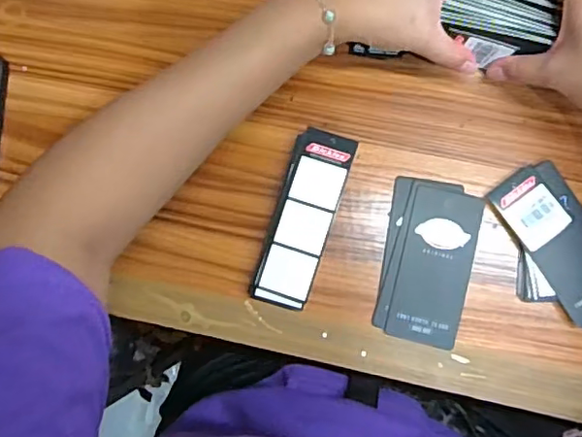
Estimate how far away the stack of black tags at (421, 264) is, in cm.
40.9
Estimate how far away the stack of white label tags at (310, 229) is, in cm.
40.8
